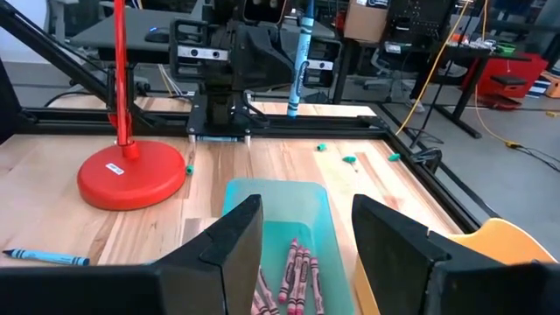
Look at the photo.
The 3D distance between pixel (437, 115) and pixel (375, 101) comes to 0.7 meters.
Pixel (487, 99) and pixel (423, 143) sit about 1.6 meters from each other.
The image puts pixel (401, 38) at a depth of 2.0 meters.
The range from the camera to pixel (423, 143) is 2.5 meters.
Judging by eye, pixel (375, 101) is 3.1 meters from the camera.
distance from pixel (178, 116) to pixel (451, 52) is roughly 2.4 meters
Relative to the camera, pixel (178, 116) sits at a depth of 0.6 meters.
